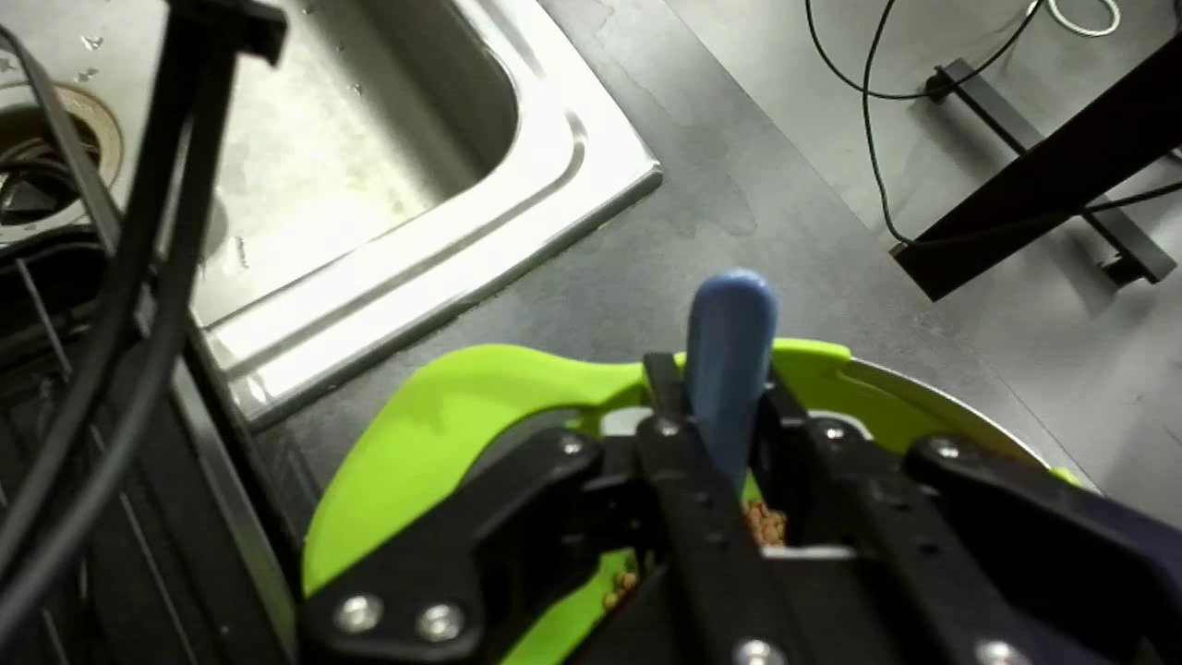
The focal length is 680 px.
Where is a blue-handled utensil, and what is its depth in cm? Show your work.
Location: (735, 360)
Endpoints: (684, 370), (766, 384)
Size in pixels = √((766 − 684)² + (384 − 370)²) = 83 px
True size ≈ 1.8 cm
Depth = focal length × true size ÷ size in pixels = 680 × 1.8 ÷ 83 = 14.7 cm
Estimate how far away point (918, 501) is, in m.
0.10
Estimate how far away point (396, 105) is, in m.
0.43
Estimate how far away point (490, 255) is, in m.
0.28
